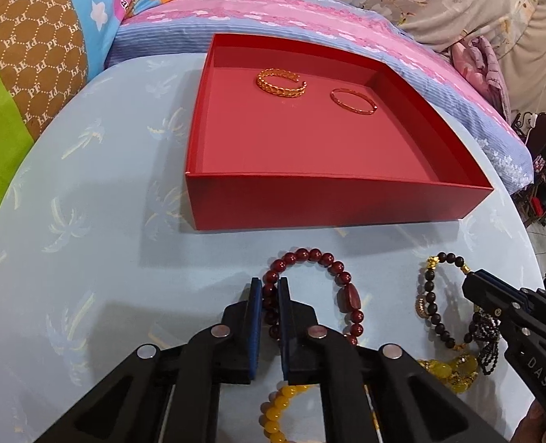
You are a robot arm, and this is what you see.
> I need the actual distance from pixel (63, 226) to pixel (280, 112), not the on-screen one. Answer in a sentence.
Between pixel (63, 226) and pixel (280, 112), the distance is 208 millimetres.
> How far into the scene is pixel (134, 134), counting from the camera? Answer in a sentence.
From where the picture was taken, pixel (134, 134) is about 173 millimetres away.
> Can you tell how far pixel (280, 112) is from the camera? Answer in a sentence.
The depth of pixel (280, 112) is 216 millimetres.
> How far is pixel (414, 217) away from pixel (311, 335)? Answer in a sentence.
The distance of pixel (414, 217) from pixel (311, 335) is about 133 millimetres.
